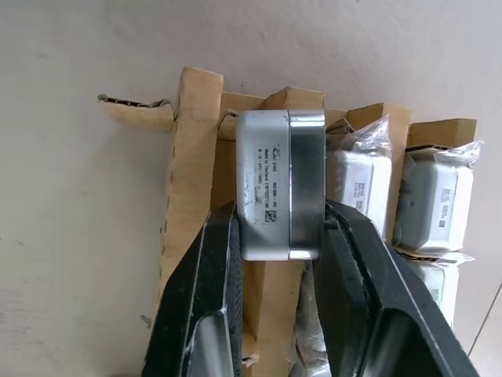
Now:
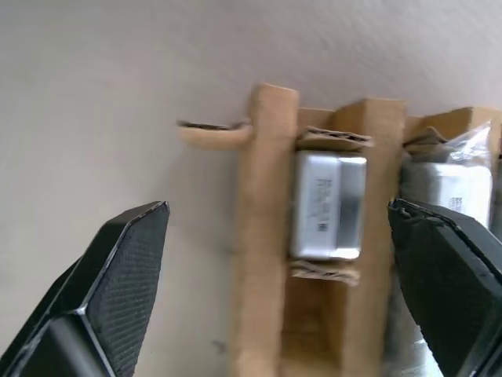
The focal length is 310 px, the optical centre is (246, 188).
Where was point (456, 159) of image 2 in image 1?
[361, 148]
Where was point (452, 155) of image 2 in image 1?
[358, 144]
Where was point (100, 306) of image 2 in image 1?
on the gripper
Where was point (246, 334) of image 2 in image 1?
hidden
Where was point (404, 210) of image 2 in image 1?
on the gripper
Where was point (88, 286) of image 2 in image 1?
on the gripper
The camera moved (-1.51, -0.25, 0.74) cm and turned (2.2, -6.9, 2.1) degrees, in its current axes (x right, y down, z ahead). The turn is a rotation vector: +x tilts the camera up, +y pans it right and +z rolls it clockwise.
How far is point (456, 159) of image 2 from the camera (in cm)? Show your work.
Match in image 1: (361, 148)
Lens distortion: small
Corrected for the turn = (361, 148) rotated by (-2.2, 6.9, -2.1) degrees = (404, 153)
Parallax in x = 404 − 456 = -52 px
Pixels from centre = 404 − 246 = 158 px
Depth = (focal length × move right − pixels from centre × move ahead) ÷ parallax = (310 × (-1.51) − 158 × 0.74) ÷ (-52) = (-468.1 − 116.92) ÷ (-52) = -585.02 ÷ (-52) = 11.3 cm
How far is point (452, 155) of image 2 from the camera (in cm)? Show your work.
Match in image 1: (358, 144)
Lens distortion: small
Corrected for the turn = (358, 144) rotated by (-2.2, 6.9, -2.1) degrees = (400, 149)
Parallax in x = 400 − 452 = -52 px
Pixels from centre = 400 − 246 = 154 px
Depth = (focal length × move right − pixels from centre × move ahead) ÷ parallax = (310 × (-1.51) − 154 × 0.74) ÷ (-52) = (-468.1 − 113.96) ÷ (-52) = -582.06 ÷ (-52) = 11.2 cm
